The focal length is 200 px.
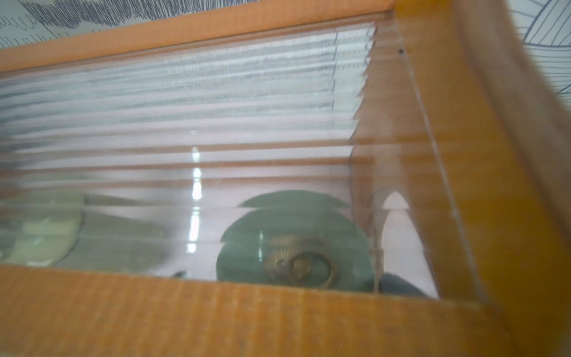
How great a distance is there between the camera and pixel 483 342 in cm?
4.4

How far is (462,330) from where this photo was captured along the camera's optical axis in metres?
0.045

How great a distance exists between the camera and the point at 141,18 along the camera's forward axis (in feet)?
0.832

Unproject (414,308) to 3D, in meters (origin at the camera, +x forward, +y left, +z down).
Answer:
(0.047, -0.031, 0.030)

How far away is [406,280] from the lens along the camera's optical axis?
0.294 feet

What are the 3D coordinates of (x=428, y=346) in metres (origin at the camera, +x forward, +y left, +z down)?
(0.043, -0.031, 0.034)

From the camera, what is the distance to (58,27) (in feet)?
0.963

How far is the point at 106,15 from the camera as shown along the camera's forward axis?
0.262 m

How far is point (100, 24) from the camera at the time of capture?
274 millimetres

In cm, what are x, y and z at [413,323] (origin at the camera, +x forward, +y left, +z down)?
(4.5, -3.0, 3.2)

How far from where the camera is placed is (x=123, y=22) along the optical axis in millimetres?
263

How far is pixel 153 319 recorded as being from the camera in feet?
0.161
